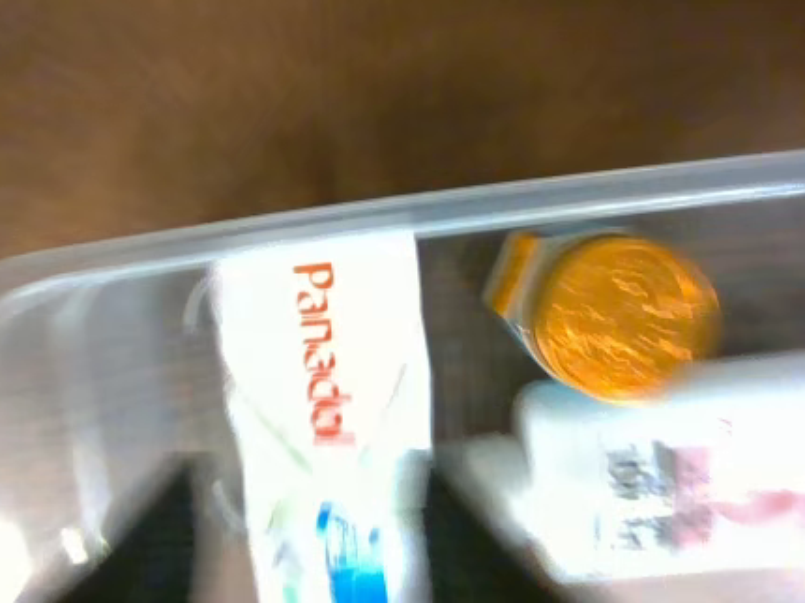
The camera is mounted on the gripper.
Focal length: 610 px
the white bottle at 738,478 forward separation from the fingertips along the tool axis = 0.056 m
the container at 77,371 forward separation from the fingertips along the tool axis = 0.106 m
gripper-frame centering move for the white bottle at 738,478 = 0.120 m right, then 0.056 m down
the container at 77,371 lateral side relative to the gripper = left
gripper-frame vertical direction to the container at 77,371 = down
